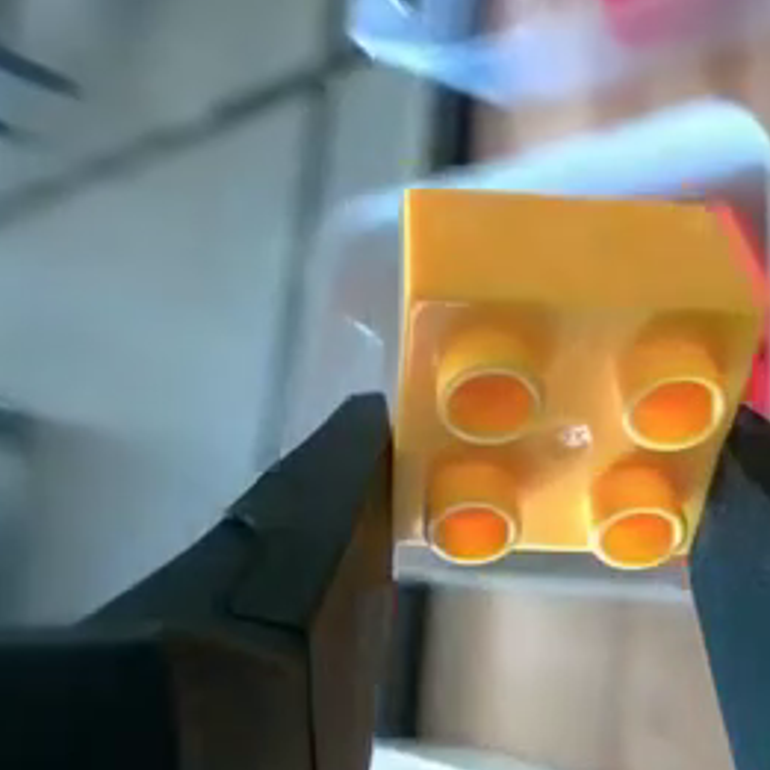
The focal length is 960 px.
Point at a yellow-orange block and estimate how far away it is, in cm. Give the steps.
Position in the image: (570, 417)
Endpoints: (395, 382), (743, 402)
Span in the image = √((743 - 395)² + (402 - 382)²) = 349 px
True span ≈ 3.2 cm
Depth = focal length × true span / span in the image = 960 × 3.2 / 349 = 8.8 cm
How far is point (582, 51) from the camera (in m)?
0.39
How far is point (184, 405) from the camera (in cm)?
238.4
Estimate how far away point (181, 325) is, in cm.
249.5
